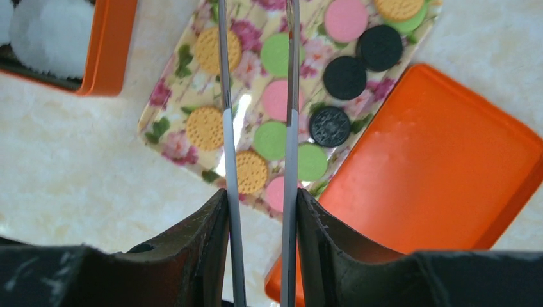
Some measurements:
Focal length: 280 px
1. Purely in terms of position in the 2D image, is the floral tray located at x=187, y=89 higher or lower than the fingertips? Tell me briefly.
The floral tray located at x=187, y=89 is higher in the 2D image.
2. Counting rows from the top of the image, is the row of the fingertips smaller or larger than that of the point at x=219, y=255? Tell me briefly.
The row number is smaller for the fingertips.
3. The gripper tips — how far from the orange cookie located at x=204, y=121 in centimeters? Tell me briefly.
Around 17.4 cm, I'd say.
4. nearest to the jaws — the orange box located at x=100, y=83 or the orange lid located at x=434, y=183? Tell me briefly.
The orange box.
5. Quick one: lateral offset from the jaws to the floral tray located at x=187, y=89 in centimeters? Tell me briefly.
Close to 8.9 cm to the left.
